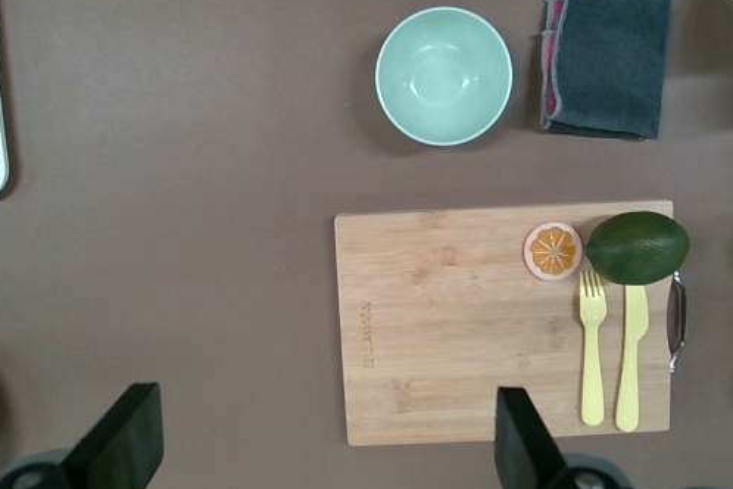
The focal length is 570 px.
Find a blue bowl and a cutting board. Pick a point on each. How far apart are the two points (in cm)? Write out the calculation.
Blue bowl: at (445, 62), depth ≈ 53.6 cm
Cutting board: at (448, 320), depth ≈ 56.5 cm
Difference in the image plane ≈ 24.9 cm
Depth difference = 56.5 - 53.6 = 2.9 cm
Straight-line distance = √(difference in the image plane² + depth difference²) = √(24.9² + 2.9²) = 25.1 cm
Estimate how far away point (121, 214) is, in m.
0.57
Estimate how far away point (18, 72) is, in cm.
55.8
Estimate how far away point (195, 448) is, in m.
0.60
